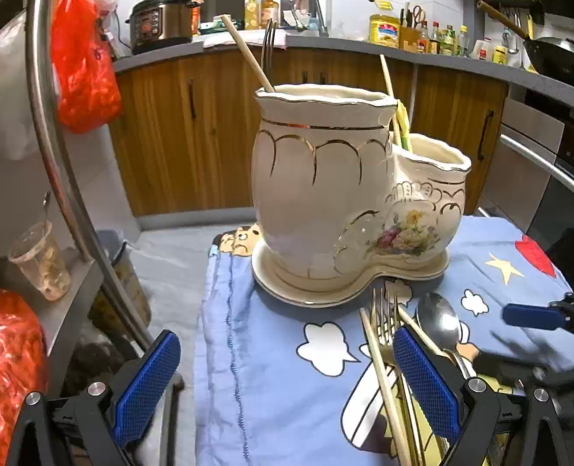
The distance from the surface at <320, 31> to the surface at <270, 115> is 1326 millimeters.
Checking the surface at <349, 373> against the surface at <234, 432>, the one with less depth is the surface at <234, 432>.
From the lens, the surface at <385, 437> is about 117 millimeters away.
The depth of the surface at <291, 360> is 165 millimeters.
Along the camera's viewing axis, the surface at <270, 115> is 132 millimeters out.
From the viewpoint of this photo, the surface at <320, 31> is 1044 millimeters away.
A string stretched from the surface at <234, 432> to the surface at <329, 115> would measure 176 millimeters.
